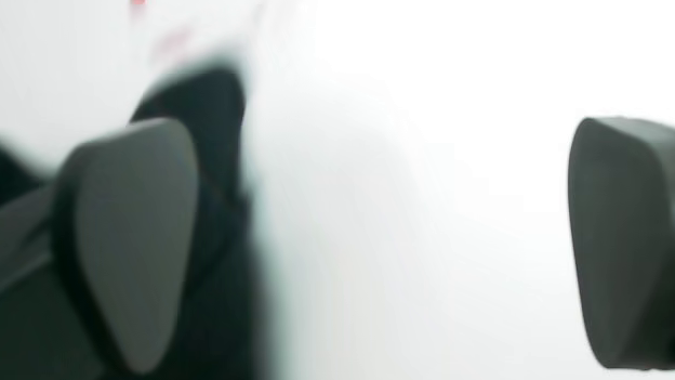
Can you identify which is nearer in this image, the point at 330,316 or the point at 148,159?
the point at 148,159

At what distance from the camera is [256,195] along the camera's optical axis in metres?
0.246

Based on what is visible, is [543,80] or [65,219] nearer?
[65,219]

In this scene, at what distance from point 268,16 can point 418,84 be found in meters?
0.079

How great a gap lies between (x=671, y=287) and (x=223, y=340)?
19.7 cm

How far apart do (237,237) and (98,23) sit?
0.143 m

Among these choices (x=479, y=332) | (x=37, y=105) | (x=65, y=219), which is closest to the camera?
(x=65, y=219)

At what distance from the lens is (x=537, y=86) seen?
0.206m

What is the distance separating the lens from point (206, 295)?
0.248 m

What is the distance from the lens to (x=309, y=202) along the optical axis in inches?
9.26

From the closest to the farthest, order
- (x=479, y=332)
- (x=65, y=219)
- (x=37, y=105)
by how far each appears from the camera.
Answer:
(x=65, y=219) < (x=479, y=332) < (x=37, y=105)

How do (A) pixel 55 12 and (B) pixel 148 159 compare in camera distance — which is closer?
(B) pixel 148 159

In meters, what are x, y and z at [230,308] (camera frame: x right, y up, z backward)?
(-0.042, -0.047, -0.241)

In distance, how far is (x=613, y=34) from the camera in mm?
198

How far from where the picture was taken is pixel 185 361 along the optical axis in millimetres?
245

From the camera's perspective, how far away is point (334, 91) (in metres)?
0.240

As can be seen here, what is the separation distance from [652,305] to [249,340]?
0.604 ft

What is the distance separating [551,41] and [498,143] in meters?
0.042

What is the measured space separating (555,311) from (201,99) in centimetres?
17.3

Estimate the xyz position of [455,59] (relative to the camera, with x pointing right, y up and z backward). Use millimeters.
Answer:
(46, 50, -222)

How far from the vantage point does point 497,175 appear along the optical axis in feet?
0.679

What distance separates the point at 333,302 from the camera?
223 millimetres

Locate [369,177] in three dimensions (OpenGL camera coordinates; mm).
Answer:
(13, 5, -227)
